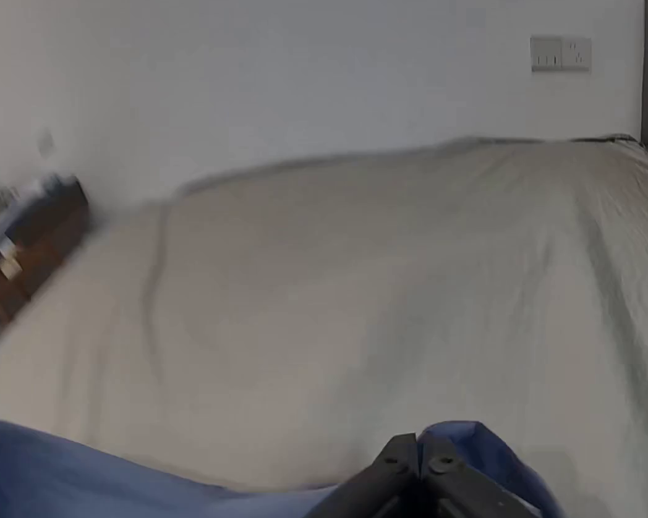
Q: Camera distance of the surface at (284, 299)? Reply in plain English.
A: The depth at the surface at (284, 299) is 53.6 cm.
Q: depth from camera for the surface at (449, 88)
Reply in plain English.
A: The surface at (449, 88) sits 87.9 cm from the camera.
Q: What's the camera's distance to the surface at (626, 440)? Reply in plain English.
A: The estimated depth of the surface at (626, 440) from the camera is 19.3 cm.
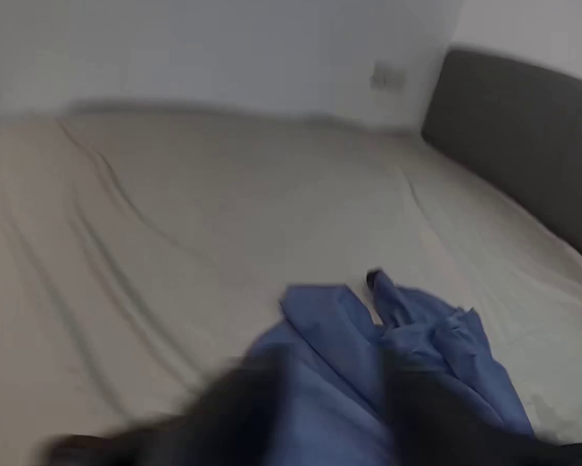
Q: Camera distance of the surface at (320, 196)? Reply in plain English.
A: The depth at the surface at (320, 196) is 59.7 cm.
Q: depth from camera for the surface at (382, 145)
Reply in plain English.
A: The surface at (382, 145) sits 98.3 cm from the camera.
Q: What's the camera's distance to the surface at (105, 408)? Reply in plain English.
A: The estimated depth of the surface at (105, 408) from the camera is 21.8 cm.
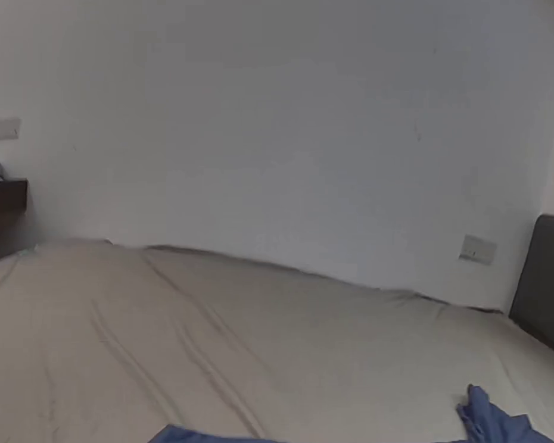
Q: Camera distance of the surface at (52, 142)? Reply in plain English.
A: The depth at the surface at (52, 142) is 130.3 cm.
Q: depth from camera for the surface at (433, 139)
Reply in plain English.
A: The surface at (433, 139) sits 127.7 cm from the camera.
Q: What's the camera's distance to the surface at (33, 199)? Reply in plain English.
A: The estimated depth of the surface at (33, 199) from the camera is 132.4 cm.
